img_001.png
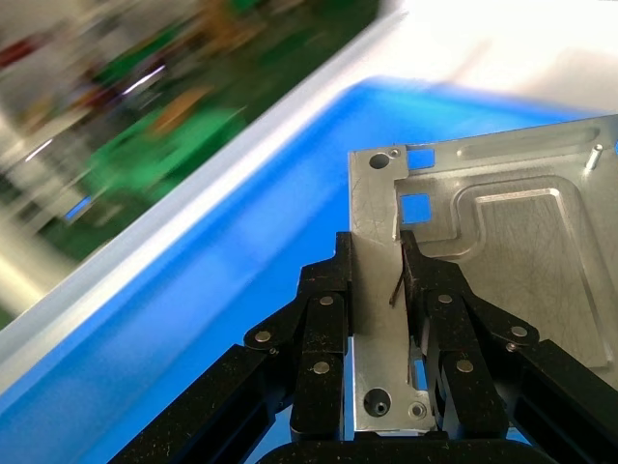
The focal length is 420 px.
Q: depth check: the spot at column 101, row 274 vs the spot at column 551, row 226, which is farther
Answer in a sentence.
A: Looking at the spot at column 101, row 274 and the spot at column 551, row 226, the one further back is the spot at column 101, row 274.
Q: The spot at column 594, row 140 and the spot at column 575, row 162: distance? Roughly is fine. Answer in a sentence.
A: Going straight from the spot at column 594, row 140 to the spot at column 575, row 162 covers 12 millimeters.
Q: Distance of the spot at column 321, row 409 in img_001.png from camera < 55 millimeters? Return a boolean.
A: False
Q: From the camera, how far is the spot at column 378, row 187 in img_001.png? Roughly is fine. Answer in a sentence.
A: Measured from the camera, the spot at column 378, row 187 in img_001.png is 173 millimeters away.
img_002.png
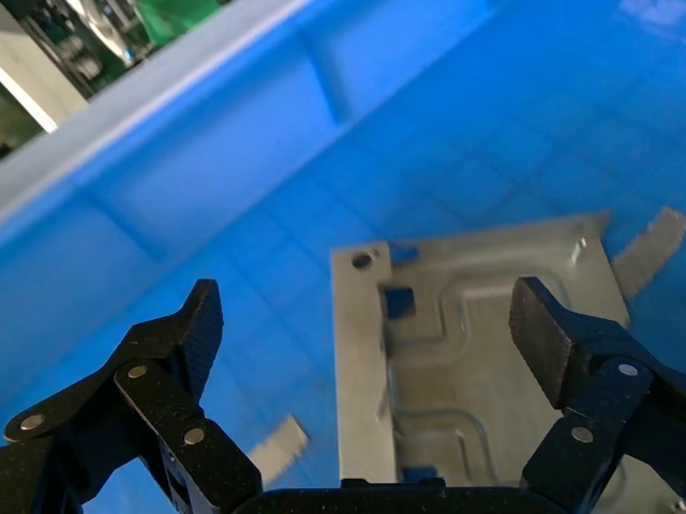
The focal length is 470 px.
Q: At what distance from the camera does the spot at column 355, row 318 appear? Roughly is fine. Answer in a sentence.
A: Measured from the camera, the spot at column 355, row 318 is 220 millimeters away.
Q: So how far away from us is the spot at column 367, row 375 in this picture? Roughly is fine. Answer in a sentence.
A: The spot at column 367, row 375 sits 204 millimeters from the camera.
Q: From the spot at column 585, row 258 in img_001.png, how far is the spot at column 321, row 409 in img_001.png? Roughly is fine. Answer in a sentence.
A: Taking depth into account, the spot at column 585, row 258 in img_001.png and the spot at column 321, row 409 in img_001.png are 132 millimeters apart.
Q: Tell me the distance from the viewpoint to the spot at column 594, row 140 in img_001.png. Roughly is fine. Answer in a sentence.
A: Along the camera's viewing axis, the spot at column 594, row 140 in img_001.png is 172 millimeters out.
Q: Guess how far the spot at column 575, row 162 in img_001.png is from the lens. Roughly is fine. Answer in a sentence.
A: Measured from the camera, the spot at column 575, row 162 in img_001.png is 175 millimeters away.
